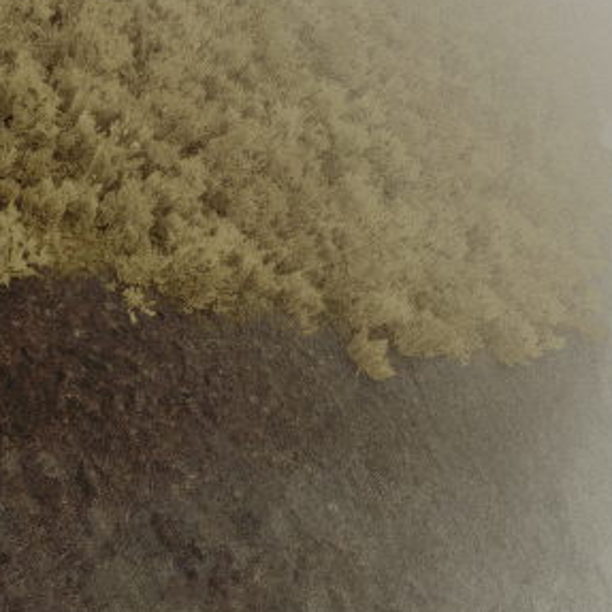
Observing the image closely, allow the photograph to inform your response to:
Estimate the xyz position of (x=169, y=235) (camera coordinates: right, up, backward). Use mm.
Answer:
(-1239, 579, -6279)

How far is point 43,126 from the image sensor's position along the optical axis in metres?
5.79

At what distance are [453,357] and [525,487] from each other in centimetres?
207

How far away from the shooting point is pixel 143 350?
564 centimetres

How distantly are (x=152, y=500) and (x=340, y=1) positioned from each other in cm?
1078

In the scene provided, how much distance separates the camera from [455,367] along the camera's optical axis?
31.6 ft

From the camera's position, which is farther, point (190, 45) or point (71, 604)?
point (190, 45)

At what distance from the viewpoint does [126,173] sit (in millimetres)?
5980

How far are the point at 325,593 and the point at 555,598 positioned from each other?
14.0 feet

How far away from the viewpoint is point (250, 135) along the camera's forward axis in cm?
745

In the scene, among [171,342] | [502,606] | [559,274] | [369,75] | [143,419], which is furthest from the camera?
[559,274]

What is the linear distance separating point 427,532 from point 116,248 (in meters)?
4.29

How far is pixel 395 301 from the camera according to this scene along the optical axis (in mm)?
8161

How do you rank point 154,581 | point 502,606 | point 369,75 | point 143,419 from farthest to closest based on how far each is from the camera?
point 369,75 → point 502,606 → point 143,419 → point 154,581

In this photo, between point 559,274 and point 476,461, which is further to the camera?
point 559,274

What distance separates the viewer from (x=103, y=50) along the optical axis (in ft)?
21.4

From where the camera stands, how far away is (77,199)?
5.85 meters

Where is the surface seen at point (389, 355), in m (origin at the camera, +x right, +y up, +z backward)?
(1.01, -0.66, -8.50)

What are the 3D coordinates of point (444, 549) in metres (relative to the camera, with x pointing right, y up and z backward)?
(1.50, -2.67, -7.16)

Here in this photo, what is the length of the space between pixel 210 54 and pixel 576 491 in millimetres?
8074

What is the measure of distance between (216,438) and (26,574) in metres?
2.09

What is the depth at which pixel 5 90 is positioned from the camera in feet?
19.0
